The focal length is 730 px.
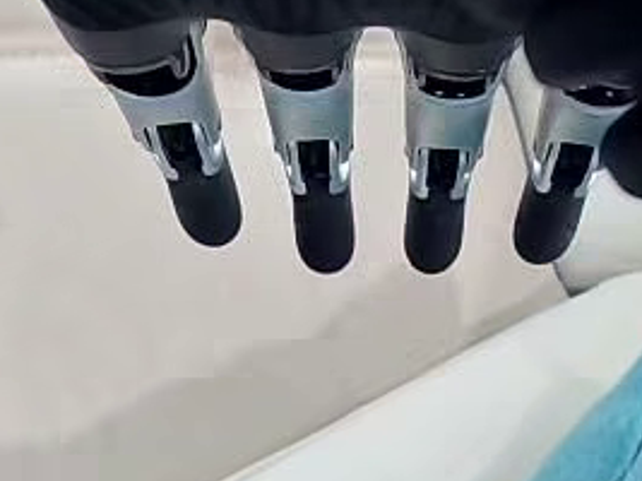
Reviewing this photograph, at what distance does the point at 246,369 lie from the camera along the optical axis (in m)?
0.32

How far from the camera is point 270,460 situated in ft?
0.99

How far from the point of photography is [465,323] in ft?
1.41

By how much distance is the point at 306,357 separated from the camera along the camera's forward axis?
34.1cm

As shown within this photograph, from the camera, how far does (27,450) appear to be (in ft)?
0.84

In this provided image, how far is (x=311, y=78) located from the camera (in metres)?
0.14

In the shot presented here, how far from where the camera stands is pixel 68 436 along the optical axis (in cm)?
26.6

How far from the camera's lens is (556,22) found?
5.8 centimetres

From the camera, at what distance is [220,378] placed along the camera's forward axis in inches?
12.15
